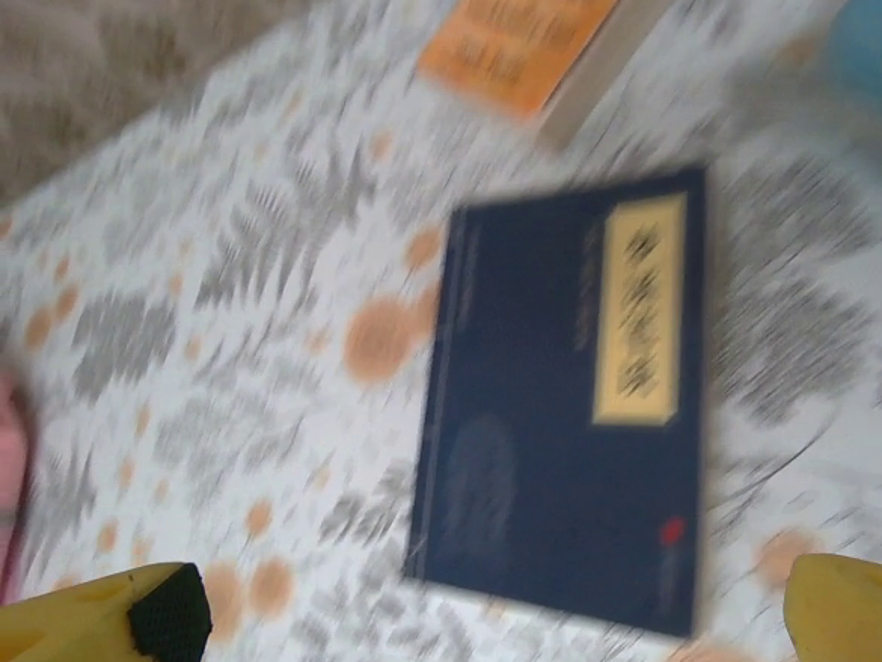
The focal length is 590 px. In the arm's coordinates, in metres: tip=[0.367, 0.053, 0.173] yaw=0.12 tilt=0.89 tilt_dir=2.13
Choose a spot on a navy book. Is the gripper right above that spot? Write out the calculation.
Navy book: at (561, 471)
Going straight down, the gripper lands at: (673, 575)
Gap right in the picture: about -0.040 m
Gap up in the picture: about 0.041 m
Picture right, in the arm's axes = (cos(yaw), sin(yaw)) = (cos(0.12), sin(0.12)) = (0.993, 0.120)
Picture up, in the arm's axes = (-sin(yaw), cos(yaw)) = (-0.120, 0.993)
Move = gap right * picture right + gap up * picture up = -0.040 * (0.993, 0.120) + 0.041 * (-0.120, 0.993) = (-0.045, 0.036) m
New position = tip + move = (0.367, 0.053) + (-0.045, 0.036) = (0.322, 0.089) m
Distance to move = sqrt((-0.045)^2 + 0.036^2) = 0.058 m
Lined up (within 0.02 m)? 0.058 >= 0.02, so no
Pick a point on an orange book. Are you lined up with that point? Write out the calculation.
Orange book: at (507, 53)
Going straight down, the gripper lands at: (673, 575)
Gap right in the picture: about -0.045 m
Gap up in the picture: about 0.241 m
Picture right, in the arm's axes = (cos(yaw), sin(yaw)) = (cos(0.12), sin(0.12)) = (0.993, 0.120)
Picture up, in the arm's axes = (-sin(yaw), cos(yaw)) = (-0.120, 0.993)
Move = gap right * picture right + gap up * picture up = -0.045 * (0.993, 0.120) + 0.241 * (-0.120, 0.993) = (-0.074, 0.234) m
New position = tip + move = (0.367, 0.053) + (-0.074, 0.234) = (0.293, 0.287) m
Distance to move = sqrt((-0.074)^2 + 0.234^2) = 0.245 m
Lined up (within 0.02 m)? 0.245 >= 0.02, so no
